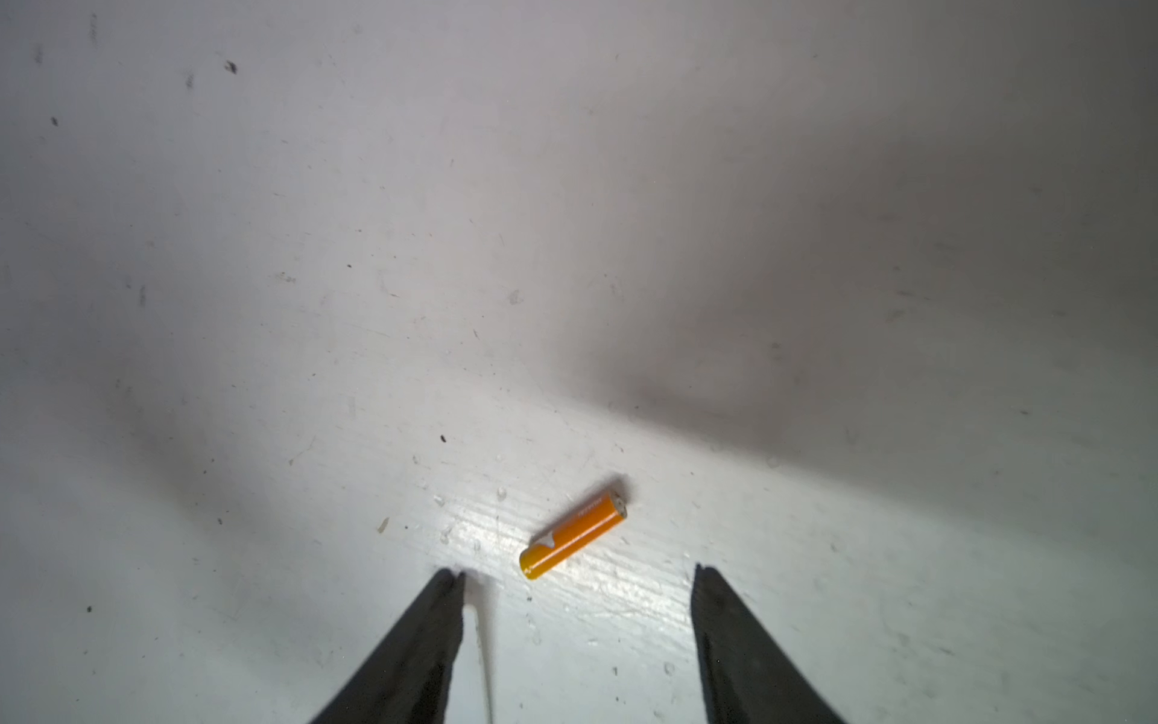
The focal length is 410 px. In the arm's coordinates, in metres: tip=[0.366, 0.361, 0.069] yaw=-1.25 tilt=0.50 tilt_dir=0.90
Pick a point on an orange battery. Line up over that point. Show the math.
Orange battery: pixel (605, 511)
Spot straight below the gripper: (611, 506)
Error right in the picture ≈ -0.002 m
Error up in the picture ≈ -0.002 m
Picture right, in the arm's axes = (cos(yaw), sin(yaw)) = (cos(-1.25), sin(-1.25)) = (0.315, -0.949)
Picture up, in the arm's axes = (-sin(yaw), cos(yaw)) = (0.949, 0.315)
Move = error right * picture right + error up * picture up = -0.002 * (0.315, -0.949) + (-0.002) * (0.949, 0.315) = (-0.003, 0.001) m
Goal = tip + move = (0.366, 0.361) + (-0.003, 0.001) = (0.363, 0.362) m
Length of the move = sqrt((-0.003)^2 + 0.001^2) = 0.003 m
Already lined up (within 0.02 m)? 0.003 < 0.02, so yes
